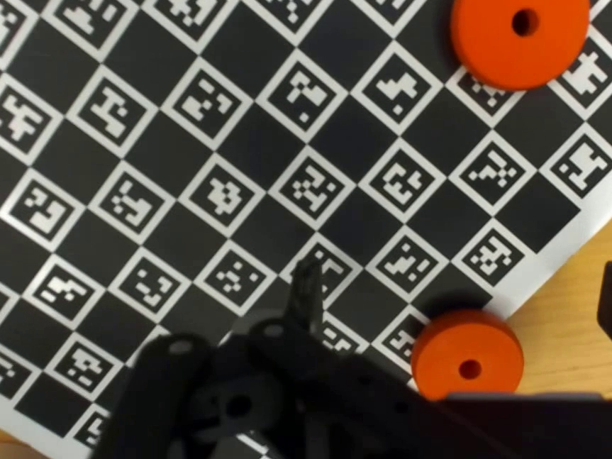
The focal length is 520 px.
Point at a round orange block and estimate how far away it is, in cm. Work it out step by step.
Position in the image: (522, 2)
Endpoints: (452, 19), (588, 19)
Span in pixels = 588 - 452 = 136 px
Real span ≈ 3.7 cm
Depth = focal length · real span / span in pixels = 520 · 3.7 / 136 = 14.1 cm
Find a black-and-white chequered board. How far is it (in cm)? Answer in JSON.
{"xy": [203, 115], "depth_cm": 15.5}
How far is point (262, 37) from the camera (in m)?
0.15
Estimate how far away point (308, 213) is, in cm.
16.5
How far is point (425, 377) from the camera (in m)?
0.17
